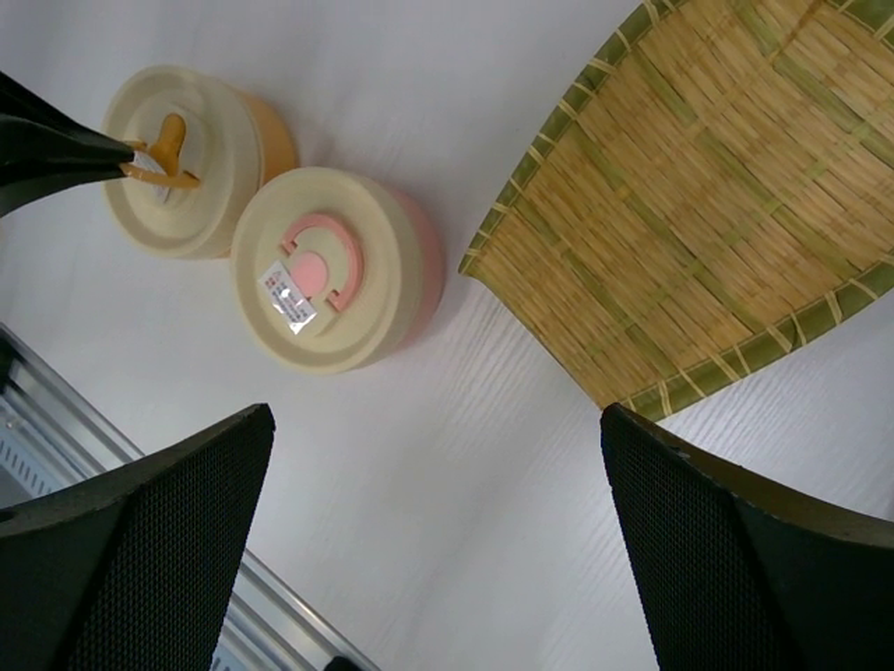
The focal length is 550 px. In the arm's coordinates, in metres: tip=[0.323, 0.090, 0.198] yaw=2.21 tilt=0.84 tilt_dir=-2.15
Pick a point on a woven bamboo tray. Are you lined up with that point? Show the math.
Woven bamboo tray: at (690, 222)
Going straight down, the gripper lands at: (543, 350)
Gap right in the image: about 0.073 m
Gap up in the image: about 0.068 m
Image right, in the arm's axes = (cos(yaw), sin(yaw)) = (cos(2.21), sin(2.21)) = (-0.597, 0.803)
Image up, in the arm's axes = (-sin(yaw), cos(yaw)) = (-0.803, -0.597)
Move = gap right * image right + gap up * image up = 0.073 * (-0.597, 0.803) + 0.068 * (-0.803, -0.597) = (-0.098, 0.018) m
Target = tip + move = (0.323, 0.090) + (-0.098, 0.018) = (0.225, 0.108) m
Length of the move = sqrt((-0.098)^2 + 0.018^2) = 0.100 m
Lined up (within 0.02 m)? 0.100 >= 0.02, so no
